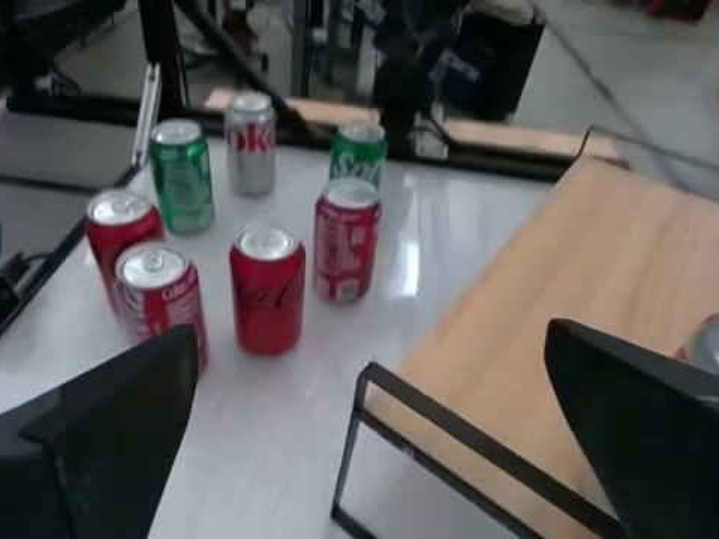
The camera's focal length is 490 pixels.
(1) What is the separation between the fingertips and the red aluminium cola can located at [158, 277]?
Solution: ~284 mm
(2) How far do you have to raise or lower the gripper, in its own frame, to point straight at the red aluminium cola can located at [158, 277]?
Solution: down: 76 mm
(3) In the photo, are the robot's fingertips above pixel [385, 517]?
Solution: yes
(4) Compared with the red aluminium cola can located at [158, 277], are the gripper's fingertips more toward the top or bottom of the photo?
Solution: bottom
